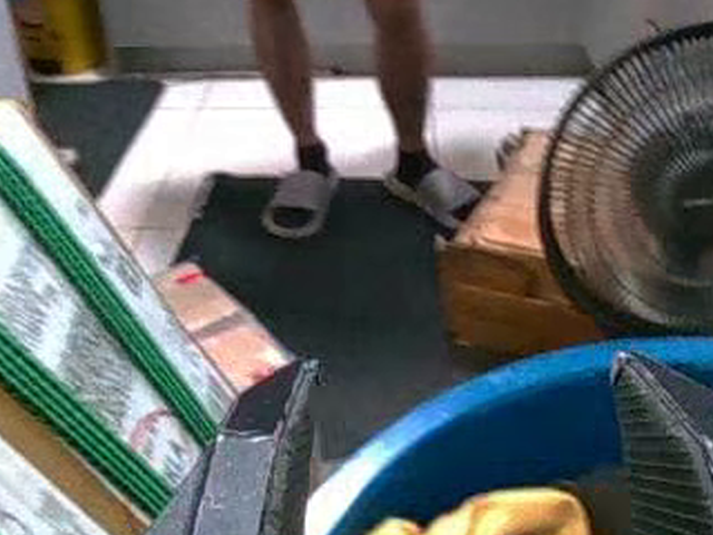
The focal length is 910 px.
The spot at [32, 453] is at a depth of 9 in.
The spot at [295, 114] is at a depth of 58 in.
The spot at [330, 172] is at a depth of 62 in.
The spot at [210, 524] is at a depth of 3 in.
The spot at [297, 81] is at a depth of 57 in.
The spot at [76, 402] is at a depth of 10 in.
